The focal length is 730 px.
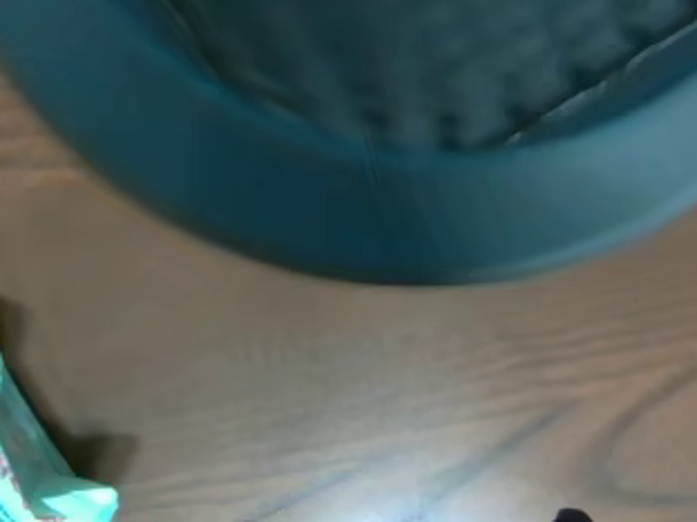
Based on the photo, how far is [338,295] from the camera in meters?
0.375

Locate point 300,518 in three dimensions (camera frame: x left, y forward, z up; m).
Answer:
(0.024, 0.364, -0.132)

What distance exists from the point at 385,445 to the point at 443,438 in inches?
1.20

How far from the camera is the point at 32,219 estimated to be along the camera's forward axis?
37.2 cm

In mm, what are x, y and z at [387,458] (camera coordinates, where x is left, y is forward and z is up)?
(-20, 369, -102)

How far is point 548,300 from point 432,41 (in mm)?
145

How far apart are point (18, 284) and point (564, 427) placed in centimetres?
28.9

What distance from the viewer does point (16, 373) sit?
0.364 m

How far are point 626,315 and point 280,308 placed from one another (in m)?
0.183

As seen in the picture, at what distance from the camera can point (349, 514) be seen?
0.365 m

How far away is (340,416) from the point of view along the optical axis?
1.212ft

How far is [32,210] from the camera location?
1.221ft

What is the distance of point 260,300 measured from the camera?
0.373 meters

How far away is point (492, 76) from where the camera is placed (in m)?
0.369

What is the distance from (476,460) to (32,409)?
0.227 metres

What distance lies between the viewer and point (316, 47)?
1.192 ft

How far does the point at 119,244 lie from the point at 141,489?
0.409 feet

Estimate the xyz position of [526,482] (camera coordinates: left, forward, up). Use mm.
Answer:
(-93, 370, -116)
